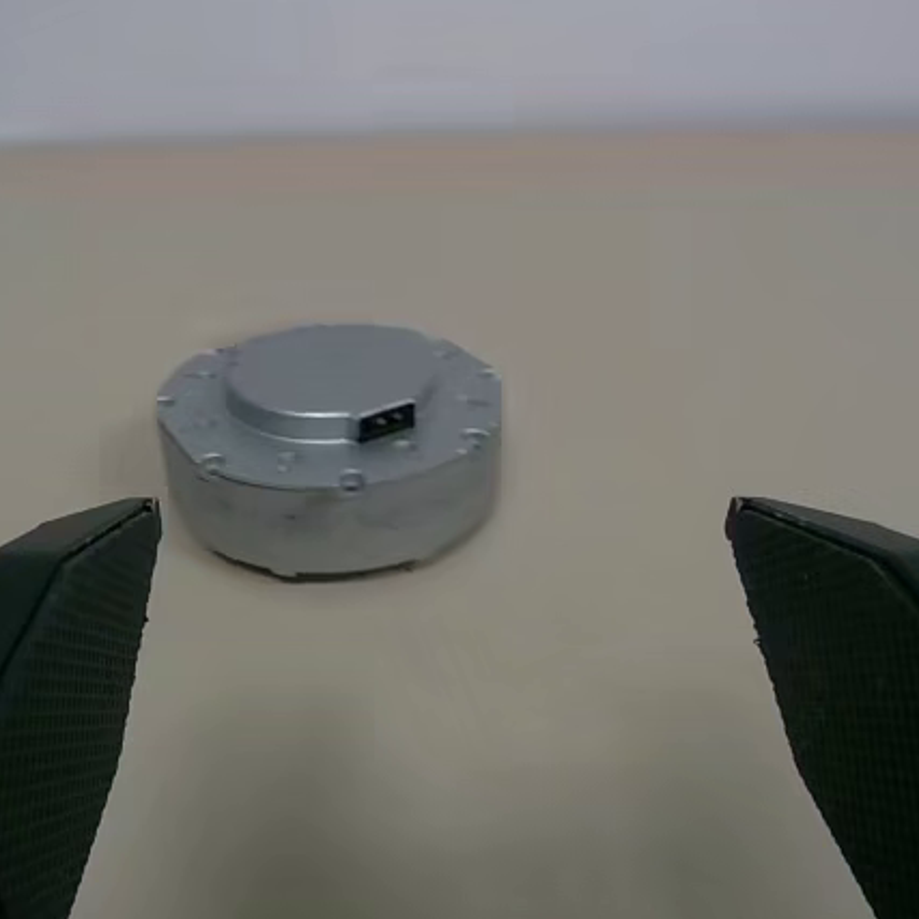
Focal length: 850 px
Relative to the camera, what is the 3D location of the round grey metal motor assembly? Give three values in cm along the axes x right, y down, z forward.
(-0.9, -0.1, 19.0)
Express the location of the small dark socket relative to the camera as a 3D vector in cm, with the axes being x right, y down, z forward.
(0.4, -0.8, 19.4)
